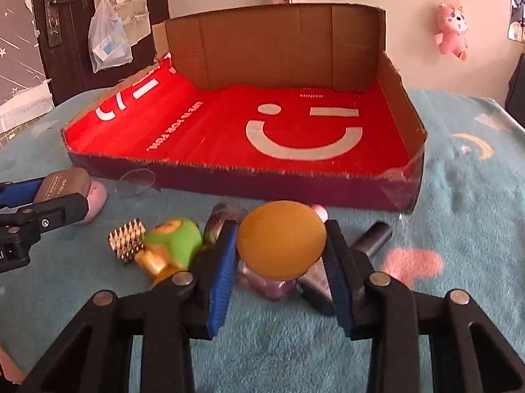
To pick up the orange disc, how wide is it across?
=> It's about 3.6 centimeters across.
Distance between the teal blanket seen at (501, 226) and the orange disc seen at (282, 236) please
=> My estimate is 20.0 centimeters.
